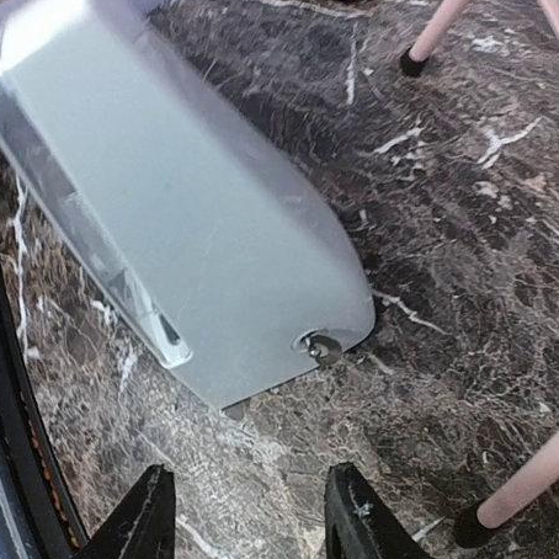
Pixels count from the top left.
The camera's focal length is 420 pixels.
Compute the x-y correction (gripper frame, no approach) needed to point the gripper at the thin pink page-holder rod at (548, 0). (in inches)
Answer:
Shift 6 inches right and 6 inches up.
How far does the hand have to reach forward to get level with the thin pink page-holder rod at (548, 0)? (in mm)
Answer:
Something like 126 millimeters.
